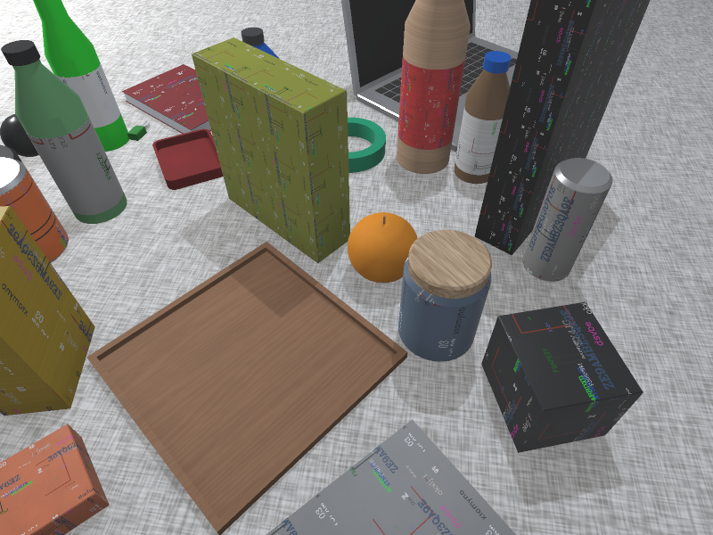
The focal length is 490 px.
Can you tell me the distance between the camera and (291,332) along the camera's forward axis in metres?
0.50

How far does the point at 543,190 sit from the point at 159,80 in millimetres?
659

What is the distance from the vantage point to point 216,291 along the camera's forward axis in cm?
53.8

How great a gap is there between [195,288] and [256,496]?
0.770 ft

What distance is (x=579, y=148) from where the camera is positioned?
58.8 centimetres

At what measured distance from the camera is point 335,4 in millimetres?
1105

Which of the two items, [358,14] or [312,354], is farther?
[358,14]

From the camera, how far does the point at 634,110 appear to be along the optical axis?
790mm

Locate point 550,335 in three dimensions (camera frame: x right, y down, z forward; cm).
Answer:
(16.1, 5.6, 40.3)

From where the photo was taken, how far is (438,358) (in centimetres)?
46.9

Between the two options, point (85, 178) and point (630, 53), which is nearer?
point (85, 178)

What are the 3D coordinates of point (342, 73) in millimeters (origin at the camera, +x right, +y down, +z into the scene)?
(-25, -351, 882)

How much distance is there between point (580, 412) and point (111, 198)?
569 mm

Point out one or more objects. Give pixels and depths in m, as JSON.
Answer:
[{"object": "book", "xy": [172, 99], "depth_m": 0.788}, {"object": "plug", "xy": [138, 131], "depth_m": 0.738}]

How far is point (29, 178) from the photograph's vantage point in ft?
1.72

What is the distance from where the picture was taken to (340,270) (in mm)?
561

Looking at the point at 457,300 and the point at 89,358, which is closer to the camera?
the point at 457,300

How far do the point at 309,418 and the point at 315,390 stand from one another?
0.090 ft
